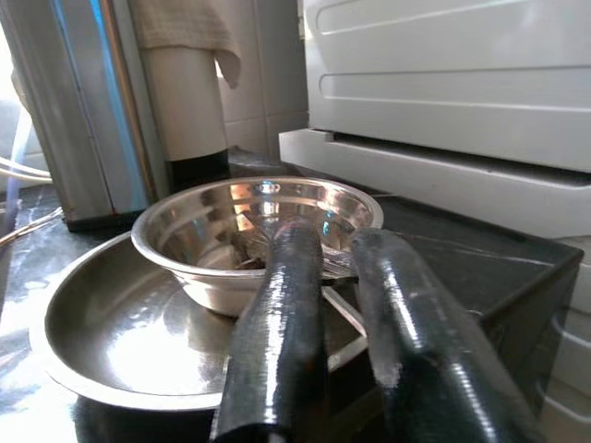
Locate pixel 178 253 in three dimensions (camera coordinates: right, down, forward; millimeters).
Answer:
(-75, 24, 238)

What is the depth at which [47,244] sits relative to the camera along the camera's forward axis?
0.346 meters

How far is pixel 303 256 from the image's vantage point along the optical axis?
7.9 centimetres

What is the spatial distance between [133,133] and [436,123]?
0.312m

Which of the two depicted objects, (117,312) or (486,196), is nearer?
(117,312)

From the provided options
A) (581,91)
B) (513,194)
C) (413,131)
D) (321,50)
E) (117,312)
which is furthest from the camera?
(321,50)

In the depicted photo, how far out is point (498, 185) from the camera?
348mm

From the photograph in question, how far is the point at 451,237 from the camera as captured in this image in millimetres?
305

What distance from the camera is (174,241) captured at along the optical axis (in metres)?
0.240

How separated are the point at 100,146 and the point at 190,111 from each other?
167mm

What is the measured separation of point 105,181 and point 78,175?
0.082ft

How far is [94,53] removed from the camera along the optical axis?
327mm

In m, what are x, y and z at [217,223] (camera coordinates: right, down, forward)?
(-0.055, 0.006, 0.259)

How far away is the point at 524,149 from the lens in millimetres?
325

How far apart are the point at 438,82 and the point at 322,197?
22.4 centimetres

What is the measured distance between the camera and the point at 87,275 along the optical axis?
22.8 cm

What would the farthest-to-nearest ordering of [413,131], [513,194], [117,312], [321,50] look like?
[321,50] > [413,131] > [513,194] > [117,312]

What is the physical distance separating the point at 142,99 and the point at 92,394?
298 millimetres

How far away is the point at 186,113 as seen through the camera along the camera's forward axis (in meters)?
0.488

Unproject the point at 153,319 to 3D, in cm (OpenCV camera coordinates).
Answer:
(-8.5, 6.3, 22.1)

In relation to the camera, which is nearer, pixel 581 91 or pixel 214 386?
pixel 214 386

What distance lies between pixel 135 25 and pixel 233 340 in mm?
367

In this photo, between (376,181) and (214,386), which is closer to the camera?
(214,386)
